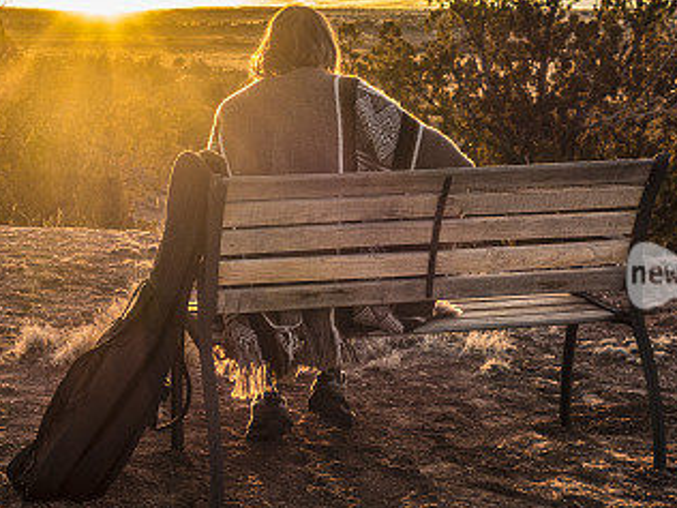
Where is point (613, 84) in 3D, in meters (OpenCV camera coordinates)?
(3.13, -1.94, 11.59)

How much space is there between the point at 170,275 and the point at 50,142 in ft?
55.7

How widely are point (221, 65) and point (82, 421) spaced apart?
181 feet

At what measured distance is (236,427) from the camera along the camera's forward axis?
4686 mm

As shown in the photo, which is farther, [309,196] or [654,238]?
[654,238]

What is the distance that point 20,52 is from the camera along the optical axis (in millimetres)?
23684

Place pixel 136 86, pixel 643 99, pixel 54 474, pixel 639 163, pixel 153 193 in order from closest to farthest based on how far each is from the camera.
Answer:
1. pixel 54 474
2. pixel 639 163
3. pixel 643 99
4. pixel 153 193
5. pixel 136 86

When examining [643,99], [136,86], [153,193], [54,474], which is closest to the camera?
[54,474]

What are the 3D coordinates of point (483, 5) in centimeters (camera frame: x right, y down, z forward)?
(163, -285, 1145)

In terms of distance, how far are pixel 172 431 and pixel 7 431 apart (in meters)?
0.88

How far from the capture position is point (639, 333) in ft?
14.0

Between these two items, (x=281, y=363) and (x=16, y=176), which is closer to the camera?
(x=281, y=363)

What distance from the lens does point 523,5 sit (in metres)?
11.4

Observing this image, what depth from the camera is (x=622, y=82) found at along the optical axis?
11763 mm

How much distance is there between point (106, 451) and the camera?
3.51 metres

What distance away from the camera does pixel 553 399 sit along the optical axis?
5301 millimetres

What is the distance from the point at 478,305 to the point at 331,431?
3.00 feet

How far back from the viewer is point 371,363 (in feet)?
19.4

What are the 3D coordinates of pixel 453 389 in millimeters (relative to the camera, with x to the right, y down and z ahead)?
(620, 747, 5424)

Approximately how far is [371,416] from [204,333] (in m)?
1.49

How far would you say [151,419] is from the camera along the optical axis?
3570 millimetres

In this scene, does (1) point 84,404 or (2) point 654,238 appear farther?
(2) point 654,238

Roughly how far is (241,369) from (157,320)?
73 cm
